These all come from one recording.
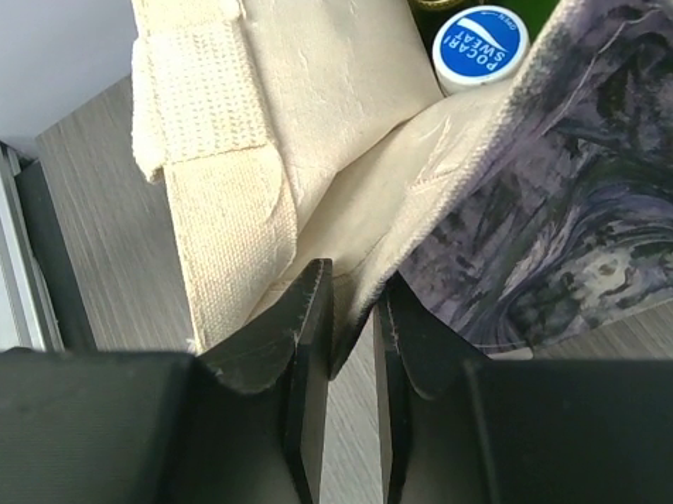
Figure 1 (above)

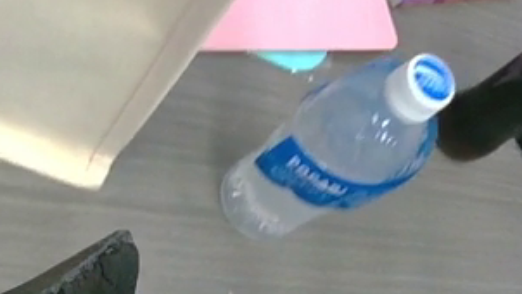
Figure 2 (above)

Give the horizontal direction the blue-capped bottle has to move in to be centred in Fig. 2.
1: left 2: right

1

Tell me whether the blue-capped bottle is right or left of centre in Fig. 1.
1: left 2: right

2

